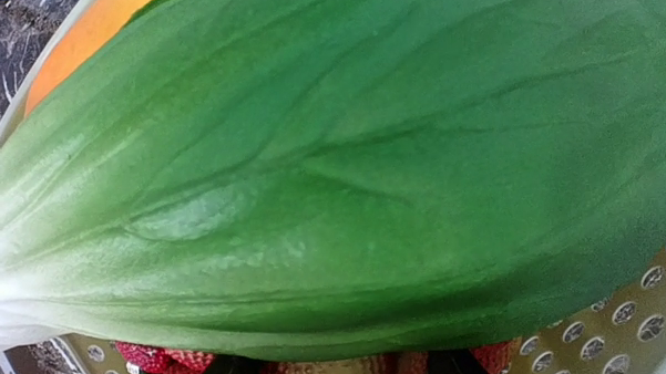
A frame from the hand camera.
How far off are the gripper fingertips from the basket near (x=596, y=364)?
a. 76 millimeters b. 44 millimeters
a.
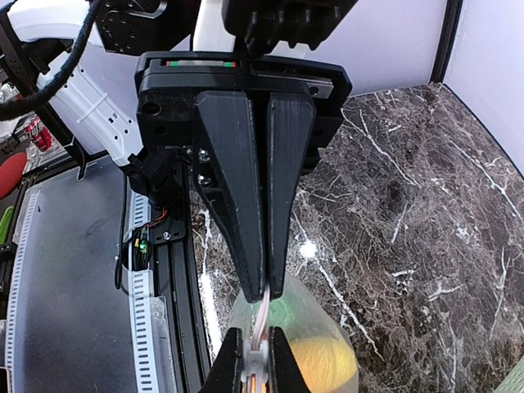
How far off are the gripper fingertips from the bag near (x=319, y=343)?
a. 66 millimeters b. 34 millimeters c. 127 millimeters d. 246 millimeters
c.
